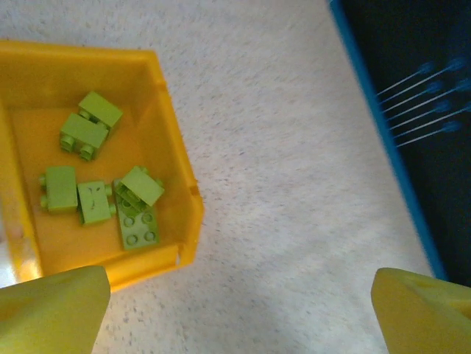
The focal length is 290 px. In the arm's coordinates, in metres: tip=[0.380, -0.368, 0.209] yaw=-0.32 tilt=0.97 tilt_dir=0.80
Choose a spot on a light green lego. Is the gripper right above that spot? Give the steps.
Light green lego: pixel (57, 181)
Where the gripper would land: (130, 282)
Offset right in the image: about -0.062 m
Offset up in the image: about 0.070 m
Image right, in the arm's axes = (cos(yaw), sin(yaw)) = (cos(-0.32), sin(-0.32)) = (0.949, -0.315)
Image up, in the arm's axes = (-sin(yaw), cos(yaw)) = (0.315, 0.949)
Move = offset right * image right + offset up * image up = -0.062 * (0.949, -0.315) + 0.070 * (0.315, 0.949) = (-0.037, 0.086) m
Goal = tip + move = (0.380, -0.368) + (-0.037, 0.086) = (0.343, -0.282) m
Length of the move = sqrt((-0.037)^2 + 0.086^2) = 0.094 m
Lined up (within 0.02 m)? 0.094 >= 0.02, so no
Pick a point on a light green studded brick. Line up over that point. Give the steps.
Light green studded brick: pixel (97, 110)
Where the gripper would land: (130, 282)
Offset right in the image: about -0.047 m
Offset up in the image: about 0.137 m
Image right, in the arm's axes = (cos(yaw), sin(yaw)) = (cos(-0.32), sin(-0.32)) = (0.949, -0.315)
Image up, in the arm's axes = (-sin(yaw), cos(yaw)) = (0.315, 0.949)
Move = offset right * image right + offset up * image up = -0.047 * (0.949, -0.315) + 0.137 * (0.315, 0.949) = (-0.001, 0.145) m
Goal = tip + move = (0.380, -0.368) + (-0.001, 0.145) = (0.379, -0.223) m
Length of the move = sqrt((-0.001)^2 + 0.145^2) = 0.145 m
Lined up before moving (within 0.02 m)? 0.145 >= 0.02, so no
